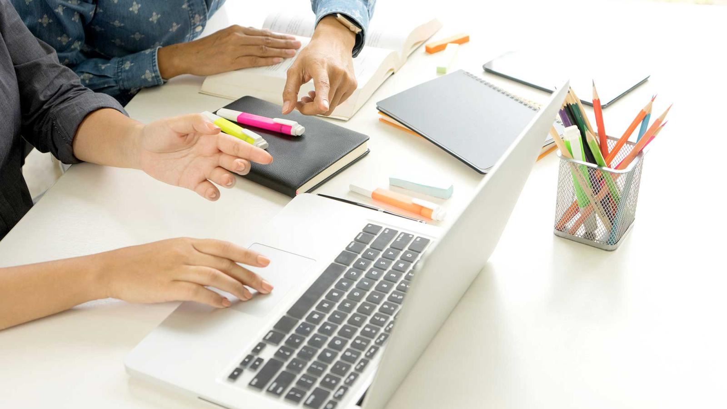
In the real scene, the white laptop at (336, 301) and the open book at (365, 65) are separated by 0.52m, point to point.
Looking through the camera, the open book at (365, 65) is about 1.35m away.
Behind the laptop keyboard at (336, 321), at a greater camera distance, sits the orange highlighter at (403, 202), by 0.17m.
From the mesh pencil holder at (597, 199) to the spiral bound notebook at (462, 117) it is 0.27m.
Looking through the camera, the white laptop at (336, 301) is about 0.91m away.
